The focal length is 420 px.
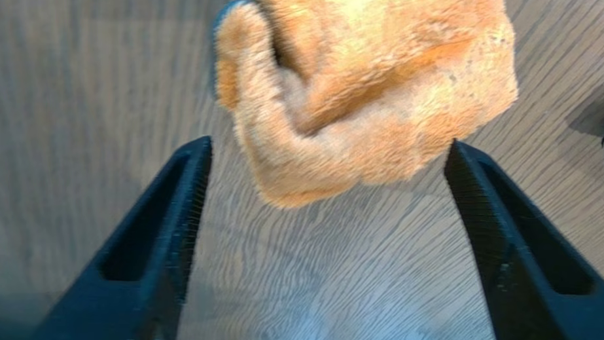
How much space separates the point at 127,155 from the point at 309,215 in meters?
0.13

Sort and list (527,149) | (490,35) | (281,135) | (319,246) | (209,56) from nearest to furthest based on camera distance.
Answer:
(281,135)
(490,35)
(209,56)
(527,149)
(319,246)

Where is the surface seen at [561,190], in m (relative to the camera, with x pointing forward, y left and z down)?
(0.287, -0.176, 0.014)

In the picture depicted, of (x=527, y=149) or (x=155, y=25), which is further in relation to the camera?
(x=527, y=149)

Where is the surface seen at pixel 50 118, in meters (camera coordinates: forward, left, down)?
(0.231, 0.139, -0.029)

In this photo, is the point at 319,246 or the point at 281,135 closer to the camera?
the point at 281,135

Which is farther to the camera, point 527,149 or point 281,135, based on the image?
point 527,149

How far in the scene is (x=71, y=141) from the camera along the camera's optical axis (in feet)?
0.80

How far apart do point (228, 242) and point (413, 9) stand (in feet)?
0.77

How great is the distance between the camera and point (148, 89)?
0.714ft

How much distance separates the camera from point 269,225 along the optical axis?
307 mm

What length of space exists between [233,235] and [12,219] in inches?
6.19

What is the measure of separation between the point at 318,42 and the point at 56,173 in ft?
0.67

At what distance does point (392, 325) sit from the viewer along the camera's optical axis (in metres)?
0.45

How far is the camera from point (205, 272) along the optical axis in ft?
1.17

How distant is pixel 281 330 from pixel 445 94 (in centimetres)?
36.4

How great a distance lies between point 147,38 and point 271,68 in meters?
0.09

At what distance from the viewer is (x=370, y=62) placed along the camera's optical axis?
0.464 feet

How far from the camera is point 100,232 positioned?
0.31 m

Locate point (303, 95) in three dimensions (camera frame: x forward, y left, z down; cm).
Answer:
(14.7, 0.0, -2.6)

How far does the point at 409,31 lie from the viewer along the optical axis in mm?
140

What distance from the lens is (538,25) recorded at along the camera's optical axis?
0.638 ft

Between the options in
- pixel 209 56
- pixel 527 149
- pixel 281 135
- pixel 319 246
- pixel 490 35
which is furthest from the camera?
pixel 319 246
